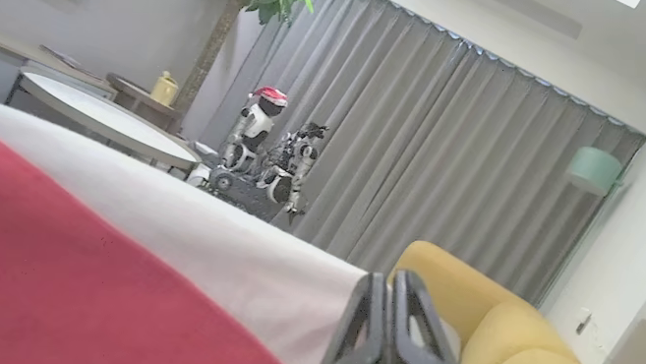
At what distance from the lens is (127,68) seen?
3276 mm

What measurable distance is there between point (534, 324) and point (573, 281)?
1.170m

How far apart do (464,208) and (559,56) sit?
4.227ft

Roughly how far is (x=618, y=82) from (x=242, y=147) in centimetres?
278.7

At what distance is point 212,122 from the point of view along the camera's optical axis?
414.5cm

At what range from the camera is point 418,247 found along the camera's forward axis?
9.491ft

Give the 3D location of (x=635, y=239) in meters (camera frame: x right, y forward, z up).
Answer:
(1.367, 1.958, -0.241)

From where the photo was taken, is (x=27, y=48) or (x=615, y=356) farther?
(x=27, y=48)

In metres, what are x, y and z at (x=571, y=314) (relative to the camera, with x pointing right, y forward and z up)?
(1.240, 2.234, -0.653)

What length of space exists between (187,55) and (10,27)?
119.9cm

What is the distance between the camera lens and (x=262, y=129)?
3.887 metres

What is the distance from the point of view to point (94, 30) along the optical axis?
2.978 m

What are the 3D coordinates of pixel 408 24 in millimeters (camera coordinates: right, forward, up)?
(680, 3942, 1228)

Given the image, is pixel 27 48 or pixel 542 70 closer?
pixel 27 48

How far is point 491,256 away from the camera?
3.461m

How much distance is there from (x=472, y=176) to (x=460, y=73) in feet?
2.636

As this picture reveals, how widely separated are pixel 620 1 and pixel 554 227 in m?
1.510

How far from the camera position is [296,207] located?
3.540 meters

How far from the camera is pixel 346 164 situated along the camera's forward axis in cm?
391.9

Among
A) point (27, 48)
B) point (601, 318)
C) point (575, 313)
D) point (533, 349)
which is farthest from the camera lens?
point (27, 48)

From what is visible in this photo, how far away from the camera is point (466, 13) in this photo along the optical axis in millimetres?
3737

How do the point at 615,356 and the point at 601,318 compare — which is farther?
the point at 601,318

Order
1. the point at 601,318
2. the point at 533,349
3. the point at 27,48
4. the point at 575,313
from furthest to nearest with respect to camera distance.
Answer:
the point at 27,48, the point at 575,313, the point at 601,318, the point at 533,349
